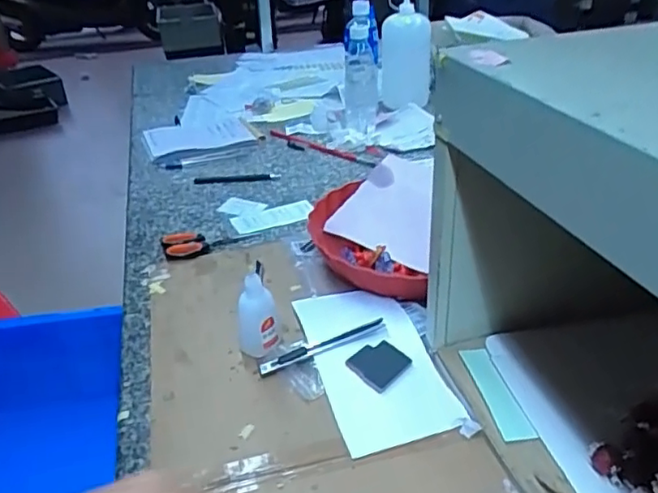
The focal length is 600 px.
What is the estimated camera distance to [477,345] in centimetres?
54.2

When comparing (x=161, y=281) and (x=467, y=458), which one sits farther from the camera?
(x=161, y=281)

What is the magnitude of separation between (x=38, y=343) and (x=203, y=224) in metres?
0.298

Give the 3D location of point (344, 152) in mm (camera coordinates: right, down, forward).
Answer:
(26, -161, 1027)

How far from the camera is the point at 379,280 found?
0.615m

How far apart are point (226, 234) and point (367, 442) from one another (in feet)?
1.323

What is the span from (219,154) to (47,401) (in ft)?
1.591

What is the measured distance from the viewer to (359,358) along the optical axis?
54.3 centimetres

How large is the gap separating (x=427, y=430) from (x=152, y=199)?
603 mm

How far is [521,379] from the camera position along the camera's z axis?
51.1 centimetres

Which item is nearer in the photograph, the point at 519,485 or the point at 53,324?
the point at 519,485

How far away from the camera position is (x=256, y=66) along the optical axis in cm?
166.4

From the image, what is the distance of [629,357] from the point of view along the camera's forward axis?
0.582m

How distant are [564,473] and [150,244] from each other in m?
0.567

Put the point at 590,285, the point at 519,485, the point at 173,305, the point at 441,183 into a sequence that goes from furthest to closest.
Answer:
the point at 173,305 → the point at 590,285 → the point at 441,183 → the point at 519,485

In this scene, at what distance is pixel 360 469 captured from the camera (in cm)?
45.5

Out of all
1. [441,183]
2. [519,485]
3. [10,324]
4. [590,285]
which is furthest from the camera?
[10,324]

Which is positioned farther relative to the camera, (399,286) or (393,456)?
(399,286)

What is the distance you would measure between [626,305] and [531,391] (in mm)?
150

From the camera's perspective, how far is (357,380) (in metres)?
0.526

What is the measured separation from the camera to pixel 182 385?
0.543m

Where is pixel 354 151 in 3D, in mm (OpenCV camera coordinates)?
(45, -165, 1035)

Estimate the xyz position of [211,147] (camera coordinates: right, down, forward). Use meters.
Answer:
(-0.212, -0.178, 1.079)
